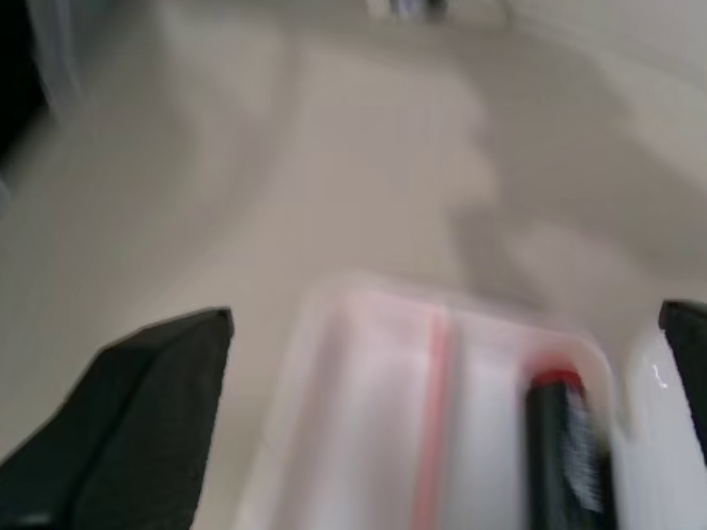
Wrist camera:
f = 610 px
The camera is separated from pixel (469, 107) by 24.5 centimeters.
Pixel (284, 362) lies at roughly 16.1 centimeters from the camera.
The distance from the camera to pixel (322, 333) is 16.9 centimeters.
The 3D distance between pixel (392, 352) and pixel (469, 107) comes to 12.1 centimeters.
